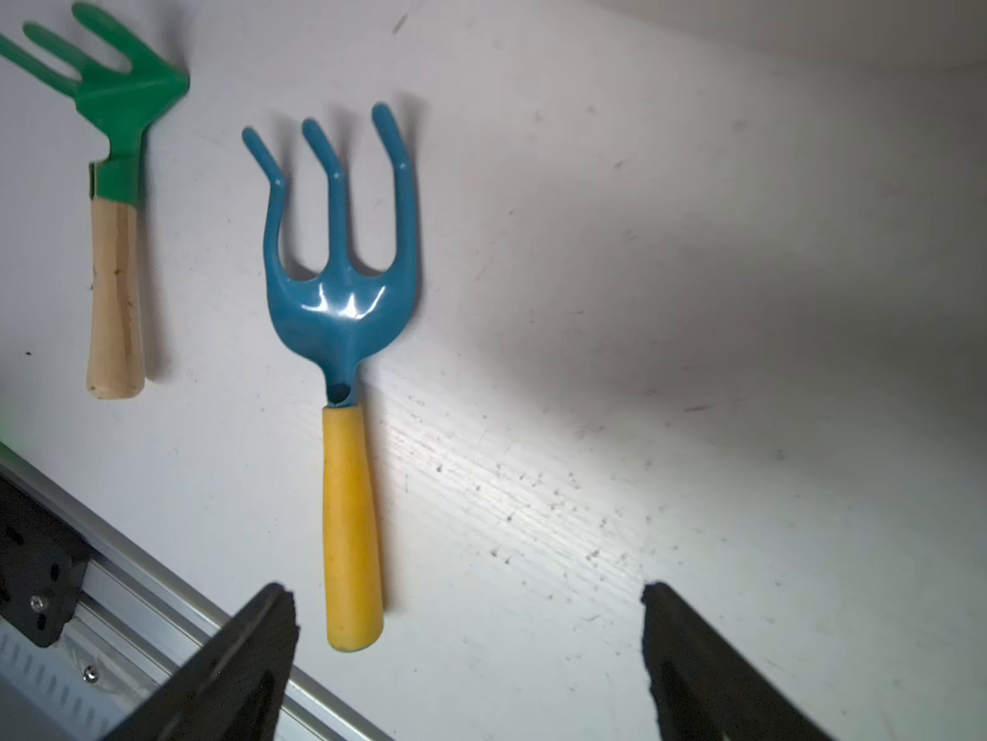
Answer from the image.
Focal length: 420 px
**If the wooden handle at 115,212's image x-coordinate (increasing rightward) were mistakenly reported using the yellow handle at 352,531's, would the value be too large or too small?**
too large

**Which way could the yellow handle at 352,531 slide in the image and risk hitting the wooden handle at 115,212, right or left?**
left

